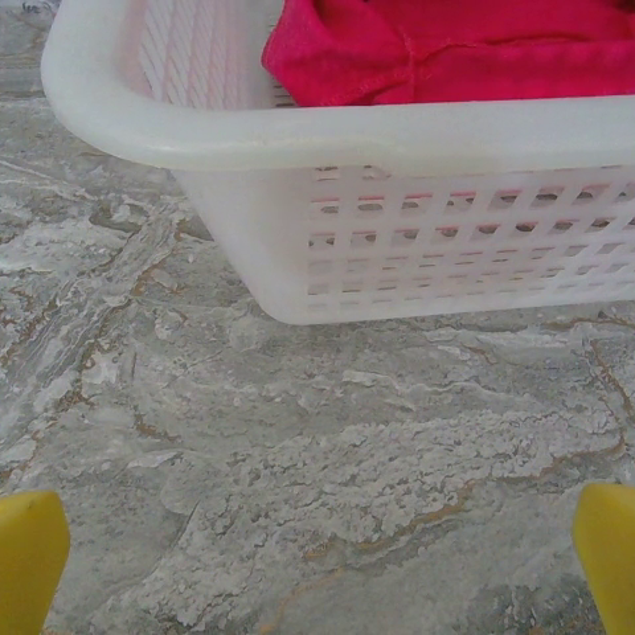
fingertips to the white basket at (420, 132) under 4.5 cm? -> No
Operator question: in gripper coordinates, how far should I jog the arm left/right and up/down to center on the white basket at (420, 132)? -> Right: 1.6 cm; up: 6.3 cm
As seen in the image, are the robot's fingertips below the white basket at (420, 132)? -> Yes
